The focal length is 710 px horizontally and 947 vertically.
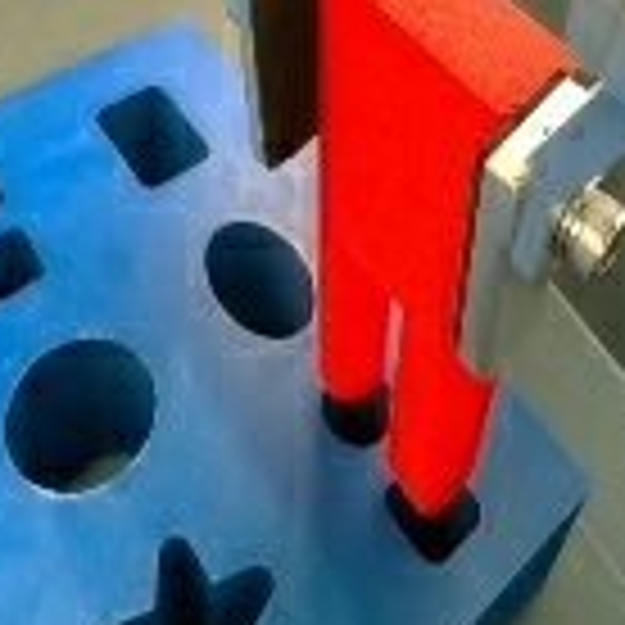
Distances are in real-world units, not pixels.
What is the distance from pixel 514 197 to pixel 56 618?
0.142 meters

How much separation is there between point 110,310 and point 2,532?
6.3cm

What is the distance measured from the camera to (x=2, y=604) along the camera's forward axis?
0.593 ft

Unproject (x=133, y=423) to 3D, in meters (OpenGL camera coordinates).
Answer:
(-0.062, -0.029, -0.247)

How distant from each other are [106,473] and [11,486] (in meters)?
0.059

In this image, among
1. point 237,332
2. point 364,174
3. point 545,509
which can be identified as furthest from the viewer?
point 237,332

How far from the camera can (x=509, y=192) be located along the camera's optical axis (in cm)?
9.8

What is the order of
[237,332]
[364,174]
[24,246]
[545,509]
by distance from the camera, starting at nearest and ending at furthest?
[364,174]
[545,509]
[237,332]
[24,246]

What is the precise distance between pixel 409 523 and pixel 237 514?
61 mm

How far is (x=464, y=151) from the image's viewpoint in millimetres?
113

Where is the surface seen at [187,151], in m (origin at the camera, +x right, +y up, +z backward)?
(-0.050, 0.049, -0.292)

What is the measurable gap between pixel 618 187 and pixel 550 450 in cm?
11.5

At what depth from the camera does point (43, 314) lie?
23.0 centimetres

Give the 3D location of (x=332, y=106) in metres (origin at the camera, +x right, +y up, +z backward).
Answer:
(0.004, 0.030, -0.137)

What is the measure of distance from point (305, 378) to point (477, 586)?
7.0 cm

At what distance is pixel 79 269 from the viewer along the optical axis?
0.788ft

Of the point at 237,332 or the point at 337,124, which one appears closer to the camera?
the point at 337,124

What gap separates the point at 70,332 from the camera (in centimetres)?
22.6

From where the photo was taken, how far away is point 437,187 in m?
0.122

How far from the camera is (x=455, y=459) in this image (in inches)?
6.25

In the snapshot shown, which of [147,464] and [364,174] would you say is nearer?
[364,174]

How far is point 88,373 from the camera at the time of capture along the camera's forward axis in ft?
0.766

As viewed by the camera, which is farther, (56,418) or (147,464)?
(56,418)
